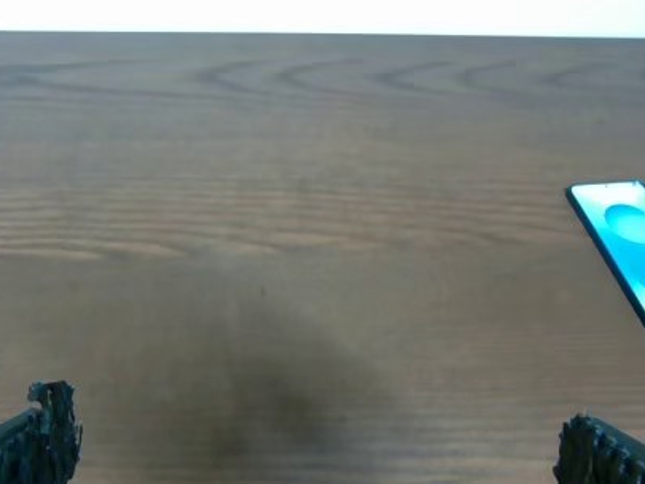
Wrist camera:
What's the z-distance of pixel 512,234 from the camera (millimetres)?
About 435 millimeters

Please give distance of pixel 512,234 from pixel 430,142. Give it in millimetres.
About 128 millimeters

Tell me the distance from the viewpoint to pixel 254,230. Give it in millimetres.
About 419 millimeters

Does pixel 496,32 lie farther from the camera than pixel 430,142? Return a boolean.
True

Need depth of pixel 179,56 from the camera. Give it in millimetres.
About 577 millimeters

How far is pixel 496,32 away from pixel 179,56 (millimetres)?
About 391 millimeters

How far apart, point to point, are pixel 254,230 and pixel 139,456 (millimetres)?
About 189 millimeters

